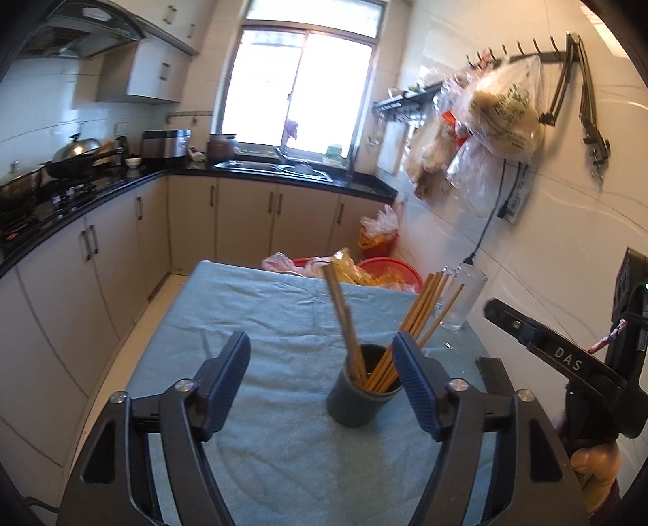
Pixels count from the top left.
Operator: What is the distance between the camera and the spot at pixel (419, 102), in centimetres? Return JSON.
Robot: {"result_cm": 106.5}
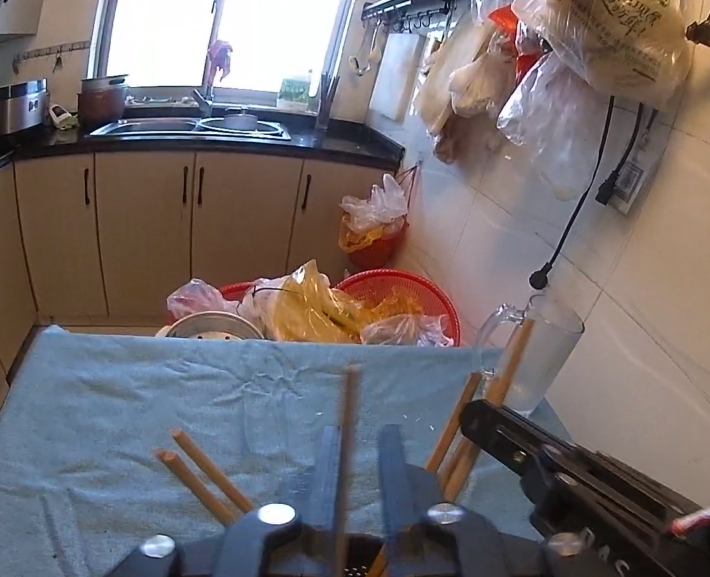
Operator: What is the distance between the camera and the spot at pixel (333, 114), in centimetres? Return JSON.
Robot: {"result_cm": 168.2}
